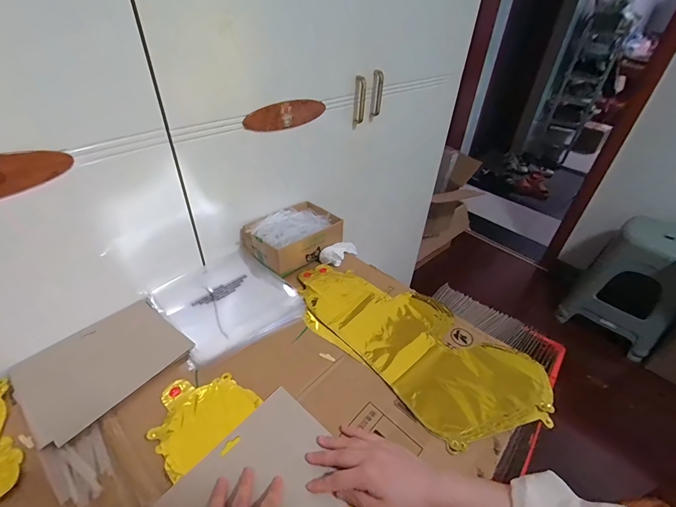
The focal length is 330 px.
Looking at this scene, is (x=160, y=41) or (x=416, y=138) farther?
(x=416, y=138)

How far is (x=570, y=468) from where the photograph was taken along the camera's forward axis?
1276mm

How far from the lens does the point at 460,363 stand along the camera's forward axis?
1.765 feet

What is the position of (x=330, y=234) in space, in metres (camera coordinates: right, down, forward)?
(-0.016, -0.041, 0.717)

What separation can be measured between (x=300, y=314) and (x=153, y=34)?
1.856ft

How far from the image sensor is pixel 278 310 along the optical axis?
0.637 m

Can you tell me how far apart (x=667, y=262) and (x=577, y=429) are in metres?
0.962

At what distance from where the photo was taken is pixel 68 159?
1.404 feet

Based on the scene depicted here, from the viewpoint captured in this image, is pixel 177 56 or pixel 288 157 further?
pixel 288 157

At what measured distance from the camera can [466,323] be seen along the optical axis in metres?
0.604

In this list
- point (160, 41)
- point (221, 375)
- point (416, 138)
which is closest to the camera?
point (221, 375)

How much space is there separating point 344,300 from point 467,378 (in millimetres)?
243

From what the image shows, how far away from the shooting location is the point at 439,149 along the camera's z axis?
1.204 m

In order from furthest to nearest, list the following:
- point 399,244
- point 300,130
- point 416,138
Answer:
point 399,244 > point 300,130 > point 416,138

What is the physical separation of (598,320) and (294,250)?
186.2cm

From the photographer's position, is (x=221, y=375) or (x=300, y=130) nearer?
(x=221, y=375)

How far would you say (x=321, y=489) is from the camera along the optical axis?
0.382 m

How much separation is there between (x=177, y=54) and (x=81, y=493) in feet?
2.258

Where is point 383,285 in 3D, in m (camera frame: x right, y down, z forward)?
(0.093, 0.065, 0.668)

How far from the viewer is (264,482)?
388 mm

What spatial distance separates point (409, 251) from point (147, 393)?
1267 millimetres

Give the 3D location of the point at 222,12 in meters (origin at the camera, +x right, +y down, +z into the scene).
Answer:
(-0.204, -0.426, 0.581)

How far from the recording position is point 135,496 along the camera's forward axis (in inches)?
14.66
